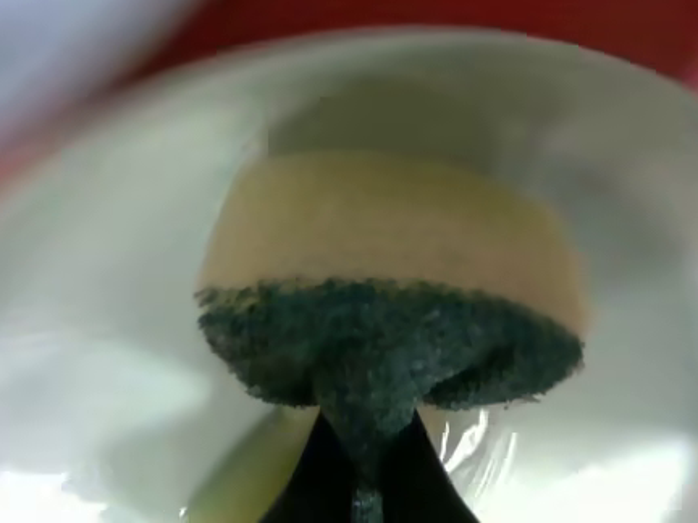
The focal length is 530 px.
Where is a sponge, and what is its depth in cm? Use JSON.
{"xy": [391, 302], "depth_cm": 7.9}
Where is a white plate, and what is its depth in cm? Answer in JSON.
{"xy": [54, 402], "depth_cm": 9.8}
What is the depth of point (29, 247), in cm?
8.8
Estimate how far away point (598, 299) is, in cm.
11.0
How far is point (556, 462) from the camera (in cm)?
12.4
